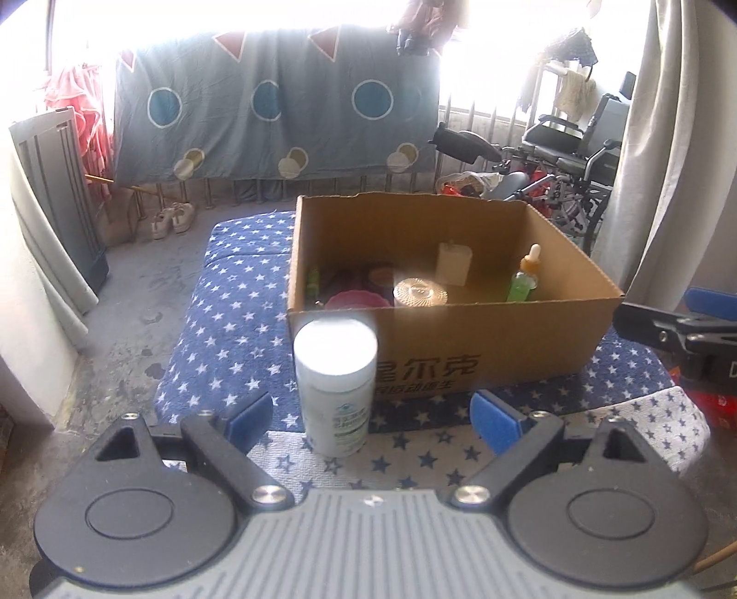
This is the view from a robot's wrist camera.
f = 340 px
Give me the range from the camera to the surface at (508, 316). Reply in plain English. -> It's roughly 0.27 m from the lens.
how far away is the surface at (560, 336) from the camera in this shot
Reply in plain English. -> The surface at (560, 336) sits about 0.30 m away.
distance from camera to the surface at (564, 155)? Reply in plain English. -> 1.36 m, roughly.
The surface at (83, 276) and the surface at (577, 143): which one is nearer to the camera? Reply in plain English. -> The surface at (83, 276) is closer.
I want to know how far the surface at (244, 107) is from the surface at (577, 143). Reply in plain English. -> I get 1.85 m.
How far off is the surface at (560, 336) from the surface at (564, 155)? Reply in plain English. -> Somewhere around 1.52 m.
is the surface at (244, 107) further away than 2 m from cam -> no
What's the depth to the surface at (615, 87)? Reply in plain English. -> The depth is 1.30 m.
